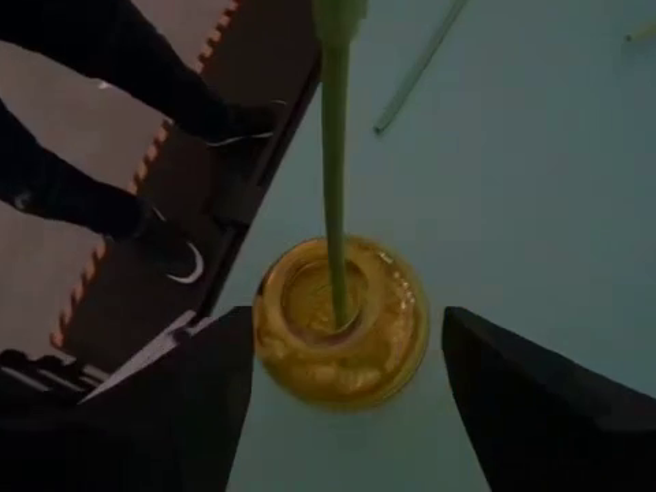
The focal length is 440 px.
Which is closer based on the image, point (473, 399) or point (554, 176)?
point (473, 399)

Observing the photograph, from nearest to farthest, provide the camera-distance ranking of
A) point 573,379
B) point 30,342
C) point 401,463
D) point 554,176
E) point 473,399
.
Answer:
point 573,379 → point 473,399 → point 401,463 → point 554,176 → point 30,342

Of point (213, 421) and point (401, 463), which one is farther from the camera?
point (401, 463)

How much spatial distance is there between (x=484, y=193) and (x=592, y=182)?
60 millimetres

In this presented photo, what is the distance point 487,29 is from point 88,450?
33.1cm

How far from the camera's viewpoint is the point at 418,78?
0.294 meters

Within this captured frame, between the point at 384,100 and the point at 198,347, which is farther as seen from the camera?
the point at 384,100

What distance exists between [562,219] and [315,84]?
0.179 m

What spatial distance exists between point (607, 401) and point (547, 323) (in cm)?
19.5

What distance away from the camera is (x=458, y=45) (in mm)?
297

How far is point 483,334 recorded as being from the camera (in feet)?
0.293

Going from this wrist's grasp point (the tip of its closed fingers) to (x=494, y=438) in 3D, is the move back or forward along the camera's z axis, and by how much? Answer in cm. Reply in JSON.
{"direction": "back", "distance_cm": 2.6}

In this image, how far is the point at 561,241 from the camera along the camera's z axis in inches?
9.94

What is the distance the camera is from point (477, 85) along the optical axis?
287 mm

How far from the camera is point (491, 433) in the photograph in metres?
0.084

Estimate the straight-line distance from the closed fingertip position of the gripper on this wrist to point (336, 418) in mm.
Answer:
152

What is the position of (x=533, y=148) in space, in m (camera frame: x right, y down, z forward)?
(0.122, -0.058, 0.270)

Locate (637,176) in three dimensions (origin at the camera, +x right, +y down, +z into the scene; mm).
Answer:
(175, -39, 257)

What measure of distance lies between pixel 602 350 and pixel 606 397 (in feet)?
0.653

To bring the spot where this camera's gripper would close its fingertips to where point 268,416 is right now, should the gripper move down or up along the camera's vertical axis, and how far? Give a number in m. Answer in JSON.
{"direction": "down", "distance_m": 0.076}

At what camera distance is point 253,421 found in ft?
0.810

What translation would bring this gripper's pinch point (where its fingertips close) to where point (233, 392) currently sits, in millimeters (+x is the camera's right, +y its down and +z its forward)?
(-24, 9, -25)

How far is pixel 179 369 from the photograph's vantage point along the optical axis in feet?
0.231

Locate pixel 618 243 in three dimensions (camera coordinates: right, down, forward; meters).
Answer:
(0.158, -0.001, 0.248)

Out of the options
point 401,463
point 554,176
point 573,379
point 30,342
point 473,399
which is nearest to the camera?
point 573,379

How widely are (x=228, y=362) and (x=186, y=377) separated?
1.3cm

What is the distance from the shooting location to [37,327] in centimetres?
121.2
